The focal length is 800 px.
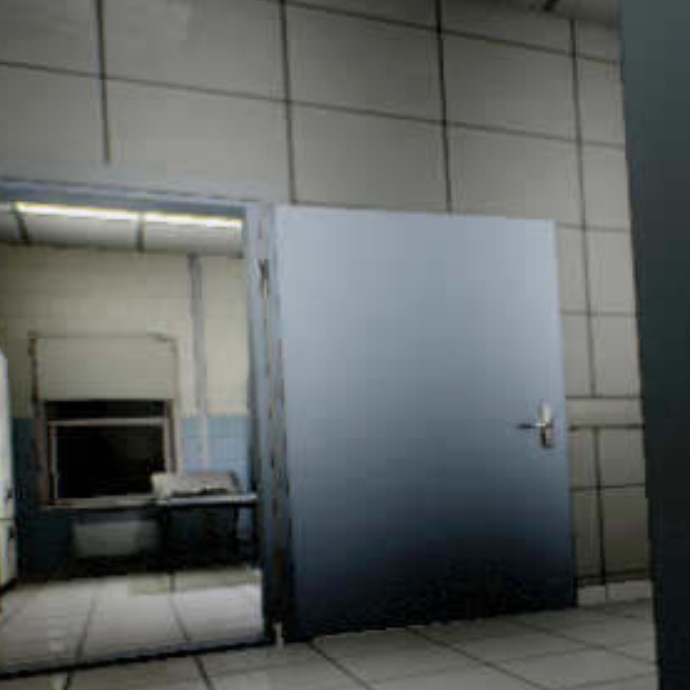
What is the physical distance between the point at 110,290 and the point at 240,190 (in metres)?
5.12

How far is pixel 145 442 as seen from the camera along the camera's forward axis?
868cm

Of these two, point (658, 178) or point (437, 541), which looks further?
point (437, 541)

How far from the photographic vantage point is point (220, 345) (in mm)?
8949

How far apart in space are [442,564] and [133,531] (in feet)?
17.1

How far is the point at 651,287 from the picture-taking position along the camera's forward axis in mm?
948

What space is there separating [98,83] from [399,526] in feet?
7.87

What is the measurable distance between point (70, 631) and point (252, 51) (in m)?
3.23

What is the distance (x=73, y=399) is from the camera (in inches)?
331

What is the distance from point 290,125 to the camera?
4.17 meters

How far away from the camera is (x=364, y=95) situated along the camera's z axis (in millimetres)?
4304

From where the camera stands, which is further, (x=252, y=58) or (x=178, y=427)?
(x=178, y=427)

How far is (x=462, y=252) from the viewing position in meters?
4.08

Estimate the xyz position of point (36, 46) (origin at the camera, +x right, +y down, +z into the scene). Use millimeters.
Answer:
(-1280, -1232, 3943)

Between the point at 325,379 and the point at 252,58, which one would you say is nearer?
the point at 325,379

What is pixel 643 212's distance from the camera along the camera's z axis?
3.19 ft

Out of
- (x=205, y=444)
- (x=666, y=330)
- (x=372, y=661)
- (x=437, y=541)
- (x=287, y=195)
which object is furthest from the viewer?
(x=205, y=444)

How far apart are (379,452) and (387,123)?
1692mm

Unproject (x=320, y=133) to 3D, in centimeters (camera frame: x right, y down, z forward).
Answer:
(-9, -100, 421)

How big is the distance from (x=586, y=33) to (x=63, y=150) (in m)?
2.88

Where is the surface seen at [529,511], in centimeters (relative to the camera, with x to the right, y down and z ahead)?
(94, 85, 388)

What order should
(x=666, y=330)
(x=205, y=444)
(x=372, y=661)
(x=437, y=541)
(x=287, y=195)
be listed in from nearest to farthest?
(x=666, y=330) < (x=372, y=661) < (x=437, y=541) < (x=287, y=195) < (x=205, y=444)

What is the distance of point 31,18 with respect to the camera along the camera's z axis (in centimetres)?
396
